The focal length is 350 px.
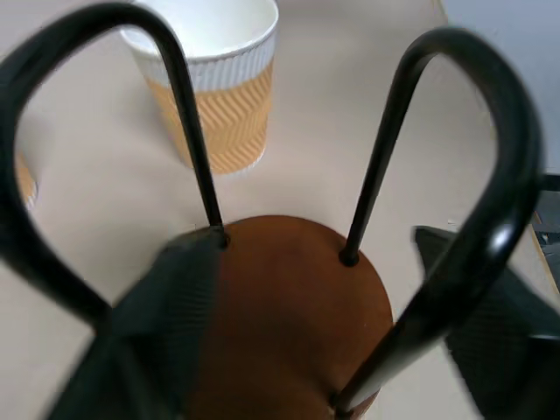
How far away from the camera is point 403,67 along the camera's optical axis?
0.286 feet

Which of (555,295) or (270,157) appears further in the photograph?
(270,157)

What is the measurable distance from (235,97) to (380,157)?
9.0 centimetres

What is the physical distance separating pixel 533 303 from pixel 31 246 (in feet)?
0.309

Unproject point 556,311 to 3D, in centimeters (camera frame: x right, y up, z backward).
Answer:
(5.2, -1.9, -6.4)

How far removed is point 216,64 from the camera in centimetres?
15.1

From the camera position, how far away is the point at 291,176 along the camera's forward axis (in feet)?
0.725

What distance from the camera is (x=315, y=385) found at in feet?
0.422

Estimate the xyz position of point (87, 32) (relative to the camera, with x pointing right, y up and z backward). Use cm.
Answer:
(-3.7, 3.5, -6.6)

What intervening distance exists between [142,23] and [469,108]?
24.7 centimetres

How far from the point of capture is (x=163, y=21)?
84mm

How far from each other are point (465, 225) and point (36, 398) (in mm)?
187

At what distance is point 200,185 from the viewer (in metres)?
0.143

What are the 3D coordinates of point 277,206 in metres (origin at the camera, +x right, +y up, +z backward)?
(-0.001, 0.003, -0.208)

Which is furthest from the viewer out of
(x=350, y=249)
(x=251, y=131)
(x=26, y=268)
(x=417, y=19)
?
(x=417, y=19)

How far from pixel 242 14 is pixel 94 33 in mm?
150

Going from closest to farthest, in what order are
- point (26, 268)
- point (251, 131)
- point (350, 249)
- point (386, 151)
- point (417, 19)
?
1. point (26, 268)
2. point (386, 151)
3. point (350, 249)
4. point (251, 131)
5. point (417, 19)

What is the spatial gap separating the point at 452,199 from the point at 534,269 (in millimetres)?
56

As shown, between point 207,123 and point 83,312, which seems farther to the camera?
point 207,123

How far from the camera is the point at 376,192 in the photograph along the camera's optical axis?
12.5 cm

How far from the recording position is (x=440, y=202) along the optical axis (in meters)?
0.206

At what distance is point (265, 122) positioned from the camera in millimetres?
209

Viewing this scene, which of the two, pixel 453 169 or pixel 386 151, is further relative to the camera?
pixel 453 169
